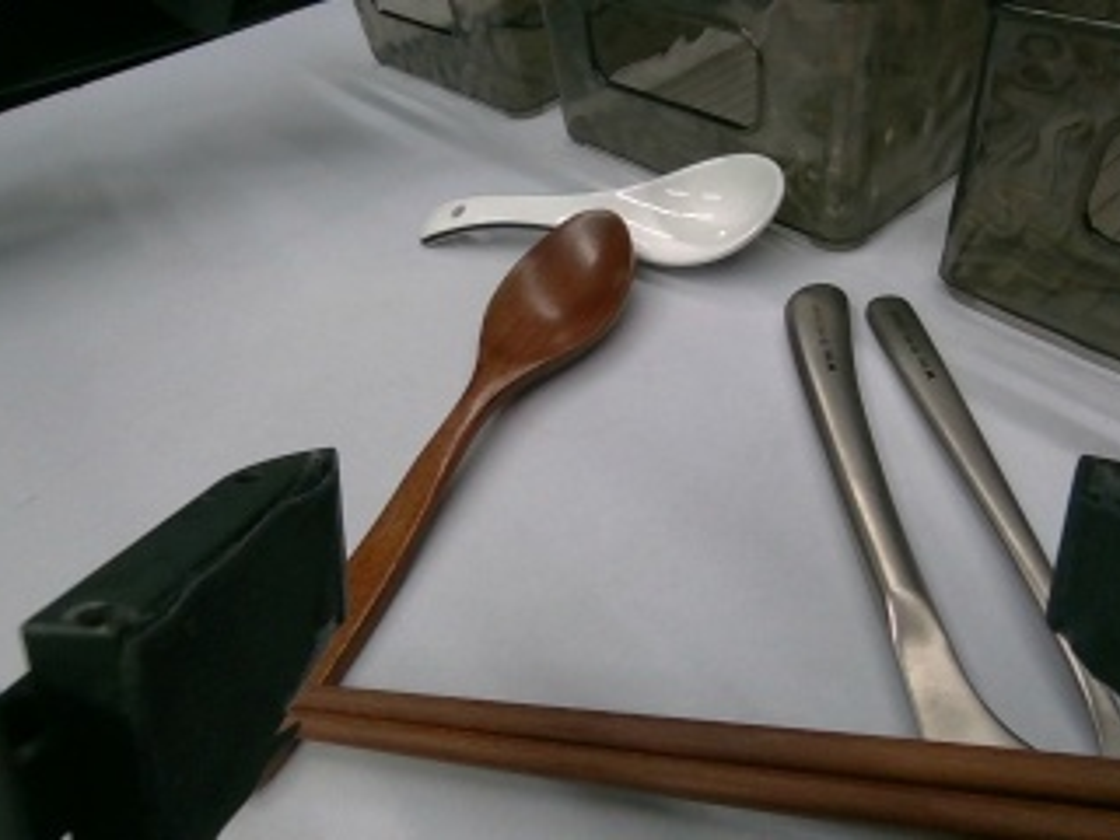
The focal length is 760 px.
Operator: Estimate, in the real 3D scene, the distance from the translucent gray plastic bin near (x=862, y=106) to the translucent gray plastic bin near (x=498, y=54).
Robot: ~18.3 cm
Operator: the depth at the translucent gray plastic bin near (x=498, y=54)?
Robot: ~32.7 cm
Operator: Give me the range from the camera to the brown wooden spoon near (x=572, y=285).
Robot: ~22.0 cm
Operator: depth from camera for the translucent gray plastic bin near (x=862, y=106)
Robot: ~20.7 cm
